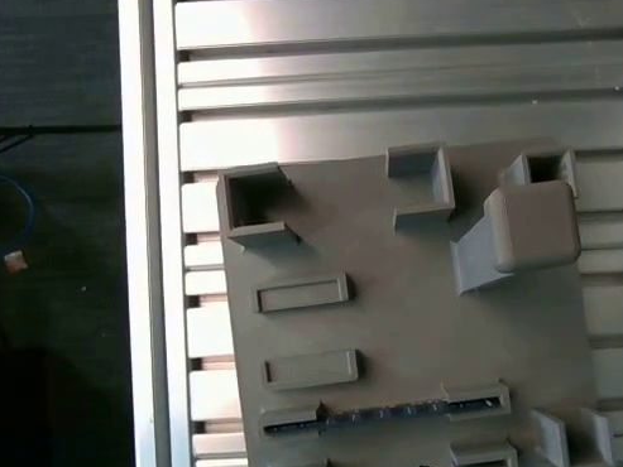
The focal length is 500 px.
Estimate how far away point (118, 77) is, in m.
1.17
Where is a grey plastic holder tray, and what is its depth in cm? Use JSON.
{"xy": [381, 371], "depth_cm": 30.6}
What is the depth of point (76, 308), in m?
1.15
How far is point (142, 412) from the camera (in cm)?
31.3
